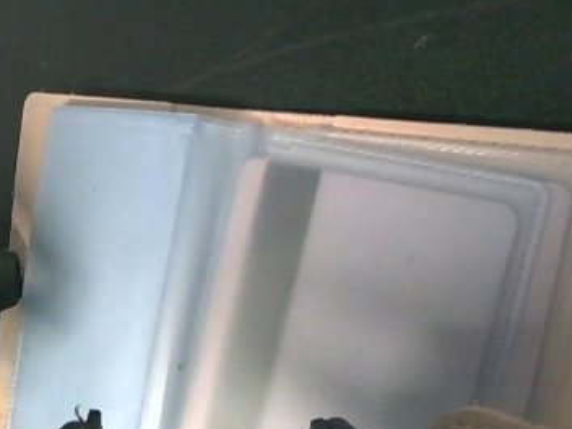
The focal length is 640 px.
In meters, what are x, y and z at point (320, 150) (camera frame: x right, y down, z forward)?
(0.006, -0.012, 0.128)

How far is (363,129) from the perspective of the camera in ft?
0.42

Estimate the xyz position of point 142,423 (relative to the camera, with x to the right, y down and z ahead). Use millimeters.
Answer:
(-33, 48, 142)

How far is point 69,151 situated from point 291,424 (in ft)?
0.31

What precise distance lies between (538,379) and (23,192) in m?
0.14

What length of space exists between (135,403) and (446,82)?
0.314 feet

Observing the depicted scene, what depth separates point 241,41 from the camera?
14.8 cm

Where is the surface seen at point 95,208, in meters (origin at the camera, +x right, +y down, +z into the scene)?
(-0.049, -0.002, 0.158)

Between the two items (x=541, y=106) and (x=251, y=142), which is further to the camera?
(x=251, y=142)

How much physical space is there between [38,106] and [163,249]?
7.3cm

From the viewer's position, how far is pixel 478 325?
0.11 metres

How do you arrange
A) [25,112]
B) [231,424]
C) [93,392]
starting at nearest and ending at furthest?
[231,424] < [93,392] < [25,112]

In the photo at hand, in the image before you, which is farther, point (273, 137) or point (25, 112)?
point (25, 112)

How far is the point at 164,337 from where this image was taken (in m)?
0.14

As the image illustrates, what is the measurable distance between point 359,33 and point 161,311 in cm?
7.3

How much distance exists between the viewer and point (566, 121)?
11.1cm

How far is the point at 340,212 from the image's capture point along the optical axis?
124mm

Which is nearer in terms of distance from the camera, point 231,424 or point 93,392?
point 231,424

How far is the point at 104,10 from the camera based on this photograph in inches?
6.90

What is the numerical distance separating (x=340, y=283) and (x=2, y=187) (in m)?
0.12

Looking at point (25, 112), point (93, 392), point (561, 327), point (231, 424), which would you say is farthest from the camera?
point (25, 112)

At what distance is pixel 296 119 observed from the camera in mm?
136

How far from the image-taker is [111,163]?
15.7 centimetres
